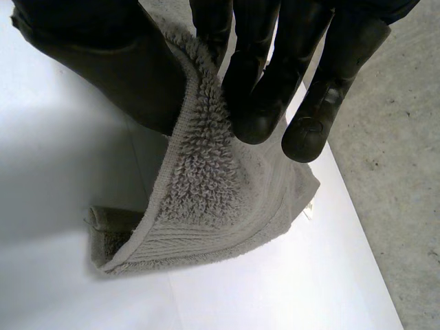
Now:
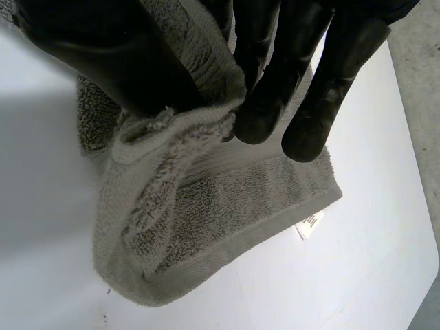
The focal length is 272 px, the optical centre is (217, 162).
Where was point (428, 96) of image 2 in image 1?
[376, 204]
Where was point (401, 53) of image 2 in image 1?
[346, 165]
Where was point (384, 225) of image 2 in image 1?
out of view
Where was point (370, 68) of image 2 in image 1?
[326, 187]
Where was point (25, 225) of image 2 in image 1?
out of view
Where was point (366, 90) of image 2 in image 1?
[328, 212]
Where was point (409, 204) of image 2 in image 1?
[384, 320]
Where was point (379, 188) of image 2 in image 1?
[358, 319]
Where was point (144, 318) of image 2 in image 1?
out of view
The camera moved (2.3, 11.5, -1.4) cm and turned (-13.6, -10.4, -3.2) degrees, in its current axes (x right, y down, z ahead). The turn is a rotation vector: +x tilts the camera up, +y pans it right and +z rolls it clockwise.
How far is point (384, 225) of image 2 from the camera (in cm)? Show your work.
Match in image 1: out of view, so can't triangulate
Estimated depth ≈ 41.7 cm
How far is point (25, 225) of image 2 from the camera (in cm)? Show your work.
Match in image 1: out of view, so can't triangulate
Estimated depth ≈ 13.9 cm
